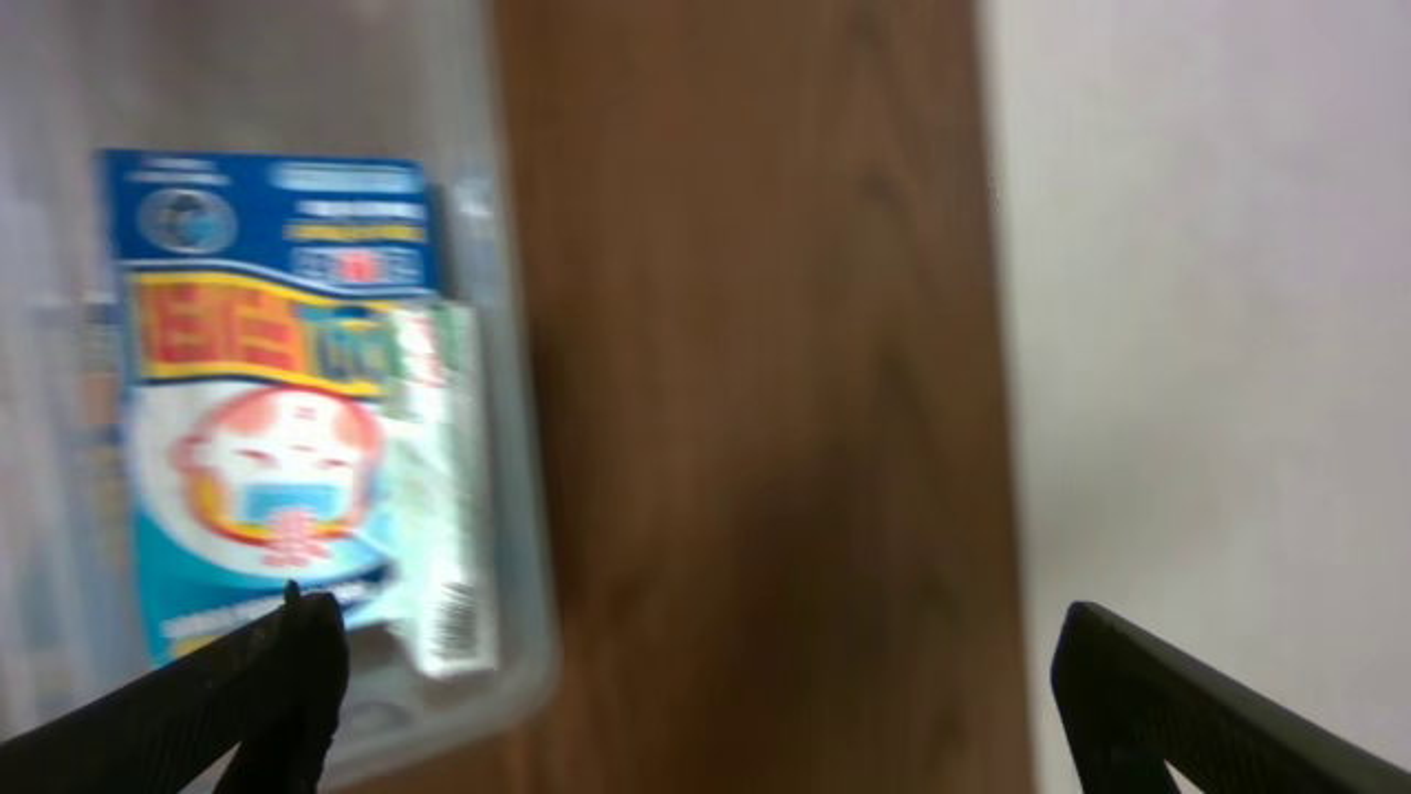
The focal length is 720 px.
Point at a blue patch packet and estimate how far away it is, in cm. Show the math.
Pixel: (272, 245)
Edge pixels: (266, 158), (295, 578)
Span in pixels = √((295 − 266)² + (578 − 158)²) = 421 px
True span ≈ 14.7 cm
Distance from the camera = focal length × true span ÷ span in pixels = 720 × 14.7 ÷ 421 = 25.1 cm
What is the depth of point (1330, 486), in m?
0.311
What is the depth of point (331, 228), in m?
0.255
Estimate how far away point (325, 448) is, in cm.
25.7
